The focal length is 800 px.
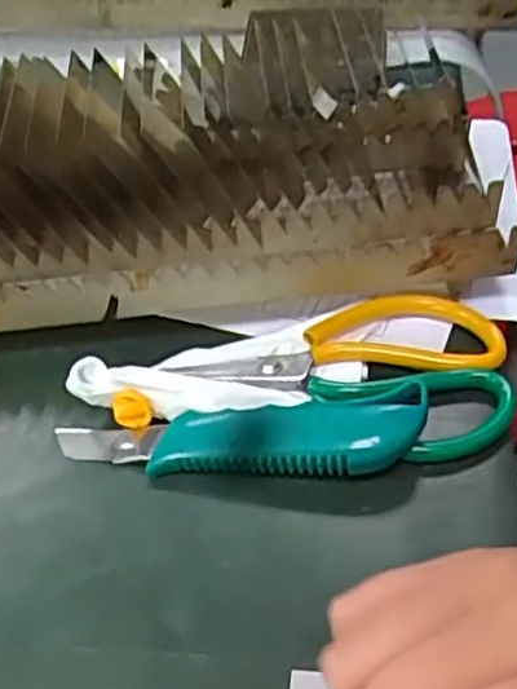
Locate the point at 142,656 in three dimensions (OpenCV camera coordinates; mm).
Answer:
(-47, 126, 310)

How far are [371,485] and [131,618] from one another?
12.5 centimetres

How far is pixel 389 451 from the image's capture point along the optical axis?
0.366 m

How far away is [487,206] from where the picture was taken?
457mm

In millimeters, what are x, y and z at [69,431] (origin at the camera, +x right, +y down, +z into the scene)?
(-96, 44, 404)

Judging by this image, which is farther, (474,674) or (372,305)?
(372,305)

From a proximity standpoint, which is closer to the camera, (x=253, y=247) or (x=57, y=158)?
(x=57, y=158)

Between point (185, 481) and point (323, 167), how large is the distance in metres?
0.206

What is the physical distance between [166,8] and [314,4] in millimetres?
121

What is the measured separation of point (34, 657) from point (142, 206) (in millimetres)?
229

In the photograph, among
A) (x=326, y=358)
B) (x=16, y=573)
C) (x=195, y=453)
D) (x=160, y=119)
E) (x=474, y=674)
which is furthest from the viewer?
(x=160, y=119)

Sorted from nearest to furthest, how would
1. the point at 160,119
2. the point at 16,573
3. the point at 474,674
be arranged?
the point at 474,674 → the point at 16,573 → the point at 160,119

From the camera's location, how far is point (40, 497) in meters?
0.377

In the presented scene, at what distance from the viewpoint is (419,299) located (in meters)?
0.443

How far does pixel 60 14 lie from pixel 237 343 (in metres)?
0.426

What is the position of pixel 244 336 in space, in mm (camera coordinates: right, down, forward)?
(-8, -3, 449)

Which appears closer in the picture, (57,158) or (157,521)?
(157,521)

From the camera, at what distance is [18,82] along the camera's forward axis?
1.560 feet

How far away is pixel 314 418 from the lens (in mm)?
375

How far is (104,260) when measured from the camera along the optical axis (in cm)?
46.0

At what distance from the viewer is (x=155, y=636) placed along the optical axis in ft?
1.042

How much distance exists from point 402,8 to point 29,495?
0.490 meters

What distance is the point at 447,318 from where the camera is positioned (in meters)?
0.442
